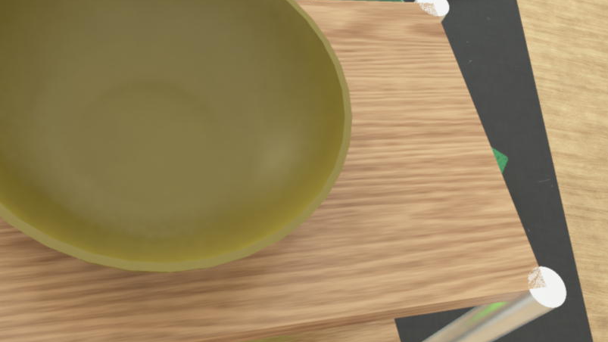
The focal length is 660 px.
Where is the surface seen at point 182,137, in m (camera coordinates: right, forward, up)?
(-0.051, 0.276, 0.014)

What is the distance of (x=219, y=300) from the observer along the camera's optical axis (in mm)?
249

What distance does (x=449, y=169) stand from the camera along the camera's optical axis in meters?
0.312

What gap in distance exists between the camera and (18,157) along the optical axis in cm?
24.1

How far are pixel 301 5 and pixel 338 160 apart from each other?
0.127 m

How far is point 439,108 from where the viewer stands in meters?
0.329

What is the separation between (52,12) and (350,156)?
139 millimetres

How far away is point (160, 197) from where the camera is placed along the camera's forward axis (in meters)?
0.259

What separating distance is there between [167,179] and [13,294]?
7.1 centimetres

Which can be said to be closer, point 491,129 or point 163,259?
point 163,259

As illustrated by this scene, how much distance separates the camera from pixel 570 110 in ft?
6.001

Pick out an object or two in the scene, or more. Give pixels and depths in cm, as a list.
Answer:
- bowl [151, 119]: 27.6 cm

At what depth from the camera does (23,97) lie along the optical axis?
25.5 cm

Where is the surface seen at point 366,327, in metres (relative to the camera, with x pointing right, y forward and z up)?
(0.041, 0.427, -0.102)

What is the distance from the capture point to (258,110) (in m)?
0.286

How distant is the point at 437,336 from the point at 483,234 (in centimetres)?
9.6

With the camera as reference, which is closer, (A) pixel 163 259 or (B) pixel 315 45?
(A) pixel 163 259
